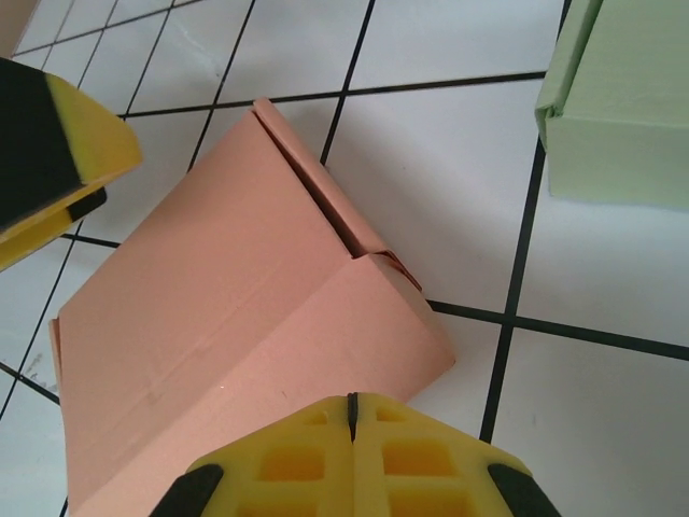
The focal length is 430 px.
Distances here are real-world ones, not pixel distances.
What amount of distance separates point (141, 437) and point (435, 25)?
217mm

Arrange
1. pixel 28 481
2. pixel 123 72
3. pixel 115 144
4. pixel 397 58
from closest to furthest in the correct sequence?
pixel 115 144 < pixel 397 58 < pixel 28 481 < pixel 123 72

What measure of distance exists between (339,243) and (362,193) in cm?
6.7

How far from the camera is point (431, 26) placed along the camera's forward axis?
0.672ft

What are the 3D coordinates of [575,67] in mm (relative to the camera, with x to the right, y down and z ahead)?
(66, -56, 121)

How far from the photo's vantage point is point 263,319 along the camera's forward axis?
0.452ft

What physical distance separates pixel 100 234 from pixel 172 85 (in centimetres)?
11.7

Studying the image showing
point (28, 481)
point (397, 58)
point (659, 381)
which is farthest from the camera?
point (28, 481)

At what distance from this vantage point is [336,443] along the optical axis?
2.72 inches

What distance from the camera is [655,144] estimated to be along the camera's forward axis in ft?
0.362

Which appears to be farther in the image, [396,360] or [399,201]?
[399,201]

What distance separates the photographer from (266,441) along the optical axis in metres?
0.070

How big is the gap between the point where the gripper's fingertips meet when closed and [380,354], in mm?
41

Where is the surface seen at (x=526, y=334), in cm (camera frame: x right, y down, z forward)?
(6.2, 2.4, 14.3)

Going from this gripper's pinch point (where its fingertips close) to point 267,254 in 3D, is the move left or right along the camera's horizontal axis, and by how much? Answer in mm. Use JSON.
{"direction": "left", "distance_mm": 29}

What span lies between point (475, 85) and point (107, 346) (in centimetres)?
19.2

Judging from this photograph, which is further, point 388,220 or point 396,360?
point 388,220

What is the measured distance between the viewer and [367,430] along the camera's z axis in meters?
0.073

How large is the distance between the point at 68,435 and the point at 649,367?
0.209 metres

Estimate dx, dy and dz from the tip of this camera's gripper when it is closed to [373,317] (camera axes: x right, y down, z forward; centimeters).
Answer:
(0.7, -1.8, 3.8)

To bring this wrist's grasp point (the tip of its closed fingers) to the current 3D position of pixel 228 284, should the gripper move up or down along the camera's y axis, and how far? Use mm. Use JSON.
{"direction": "up", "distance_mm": 27}

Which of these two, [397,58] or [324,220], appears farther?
[397,58]

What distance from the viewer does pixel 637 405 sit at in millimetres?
123

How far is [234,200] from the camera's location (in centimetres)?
16.9

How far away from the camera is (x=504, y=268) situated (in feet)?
0.502

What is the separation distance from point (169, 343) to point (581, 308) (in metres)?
0.144

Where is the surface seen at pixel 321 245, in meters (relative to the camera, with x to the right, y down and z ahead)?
(-0.007, -0.006, 0.136)
